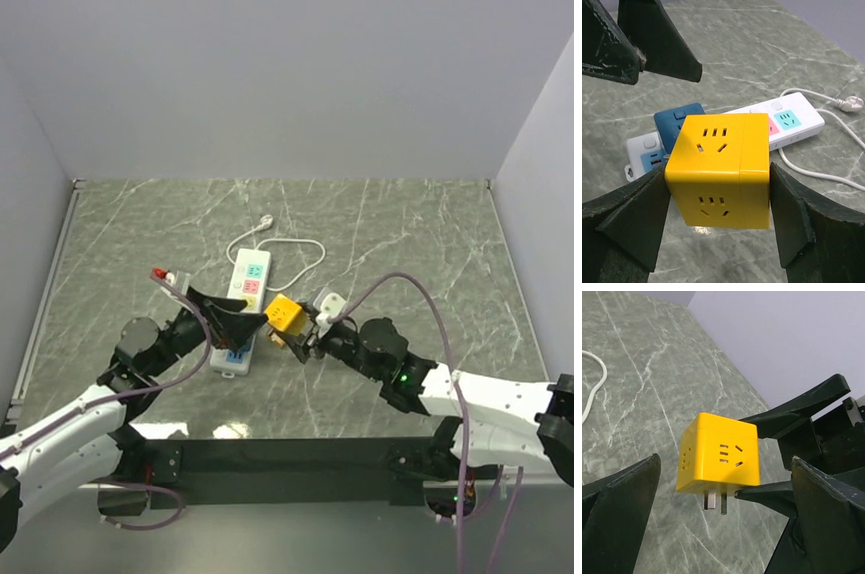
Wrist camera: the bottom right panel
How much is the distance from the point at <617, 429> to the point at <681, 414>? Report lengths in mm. 142 millimetres
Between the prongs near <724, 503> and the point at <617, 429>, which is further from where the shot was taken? the point at <617, 429>
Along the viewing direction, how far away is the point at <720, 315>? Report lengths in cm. 79.6 centimetres
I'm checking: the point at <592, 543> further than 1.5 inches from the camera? yes
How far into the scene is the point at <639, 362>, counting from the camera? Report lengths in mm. 494 millimetres
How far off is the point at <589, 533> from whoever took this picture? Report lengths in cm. 8.0 centimetres
